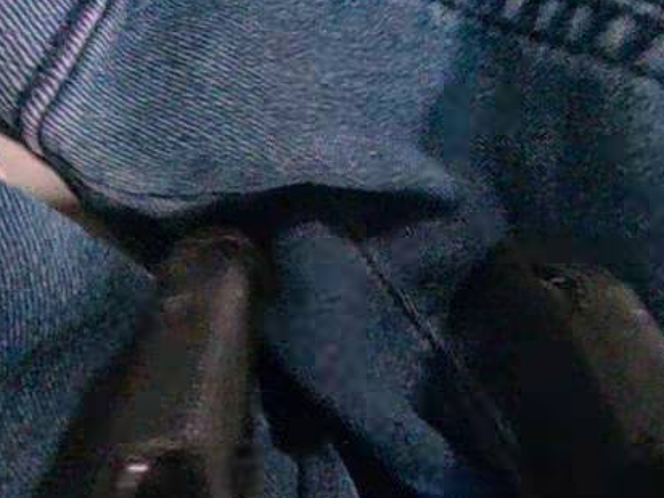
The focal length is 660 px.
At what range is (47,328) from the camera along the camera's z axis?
8.1cm

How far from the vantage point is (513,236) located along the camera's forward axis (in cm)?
9.5

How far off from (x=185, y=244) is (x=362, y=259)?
2.7 cm

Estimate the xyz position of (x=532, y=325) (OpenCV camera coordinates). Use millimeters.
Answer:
(25, 9, 81)

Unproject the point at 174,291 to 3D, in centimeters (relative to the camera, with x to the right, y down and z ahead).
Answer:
(-1.8, 0.5, 7.6)

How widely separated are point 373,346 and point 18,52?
6.4 cm

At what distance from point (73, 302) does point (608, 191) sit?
72mm

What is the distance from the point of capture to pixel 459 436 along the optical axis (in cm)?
9.6

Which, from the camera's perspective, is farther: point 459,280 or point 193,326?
point 459,280

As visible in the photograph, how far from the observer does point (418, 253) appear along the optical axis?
0.318 ft

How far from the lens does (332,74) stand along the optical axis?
91mm

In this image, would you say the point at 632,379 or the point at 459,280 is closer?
the point at 632,379

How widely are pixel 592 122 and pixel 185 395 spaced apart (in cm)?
6.3

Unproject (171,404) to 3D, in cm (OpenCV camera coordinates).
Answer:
(-1.5, 1.5, 6.2)

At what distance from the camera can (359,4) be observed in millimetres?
92

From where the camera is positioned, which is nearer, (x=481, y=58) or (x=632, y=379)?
(x=632, y=379)

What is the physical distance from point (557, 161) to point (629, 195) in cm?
1.1

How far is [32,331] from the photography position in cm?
8.0

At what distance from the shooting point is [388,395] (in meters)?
0.097

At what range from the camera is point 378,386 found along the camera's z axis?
9.7 centimetres

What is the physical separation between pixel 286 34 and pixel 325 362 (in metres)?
0.047
